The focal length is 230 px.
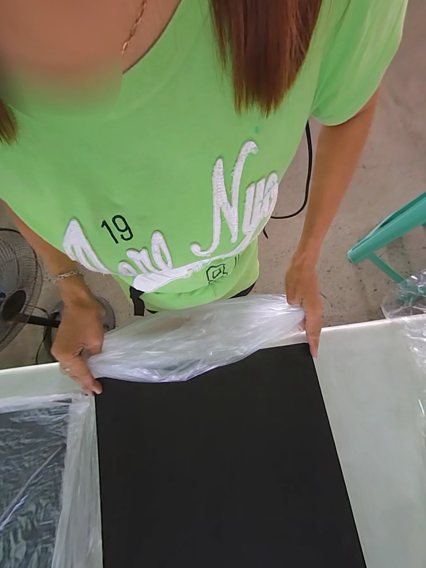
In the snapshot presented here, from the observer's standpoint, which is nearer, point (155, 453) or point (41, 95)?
point (41, 95)

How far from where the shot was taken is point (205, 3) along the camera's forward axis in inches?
4.44

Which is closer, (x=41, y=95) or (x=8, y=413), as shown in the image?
(x=41, y=95)

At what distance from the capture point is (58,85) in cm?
12.3

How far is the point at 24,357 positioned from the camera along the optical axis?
4.590 feet

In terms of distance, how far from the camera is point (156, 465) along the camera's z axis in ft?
1.433

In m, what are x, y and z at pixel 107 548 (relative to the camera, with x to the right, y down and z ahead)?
(-0.157, 0.394, 0.348)

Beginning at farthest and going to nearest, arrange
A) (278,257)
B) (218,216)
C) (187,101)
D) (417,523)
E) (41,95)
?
(278,257) → (417,523) → (218,216) → (187,101) → (41,95)

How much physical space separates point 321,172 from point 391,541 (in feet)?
1.827

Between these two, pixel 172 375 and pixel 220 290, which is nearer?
pixel 172 375

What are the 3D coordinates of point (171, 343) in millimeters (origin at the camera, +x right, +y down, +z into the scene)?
(-72, 102, 402)

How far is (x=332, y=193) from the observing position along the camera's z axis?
13.41 inches

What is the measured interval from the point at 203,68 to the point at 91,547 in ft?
2.014

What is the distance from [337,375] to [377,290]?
121.5 cm

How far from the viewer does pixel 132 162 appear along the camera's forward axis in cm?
16.6

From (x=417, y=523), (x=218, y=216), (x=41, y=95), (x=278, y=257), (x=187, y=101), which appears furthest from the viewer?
(x=278, y=257)

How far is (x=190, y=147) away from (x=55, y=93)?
0.081 m

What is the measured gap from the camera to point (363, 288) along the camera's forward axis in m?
1.381

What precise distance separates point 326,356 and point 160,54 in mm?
471

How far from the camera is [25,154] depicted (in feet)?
0.482

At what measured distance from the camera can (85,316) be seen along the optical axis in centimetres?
34.2

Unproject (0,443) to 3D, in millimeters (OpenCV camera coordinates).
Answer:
(-359, 270, 394)

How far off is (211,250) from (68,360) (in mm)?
257
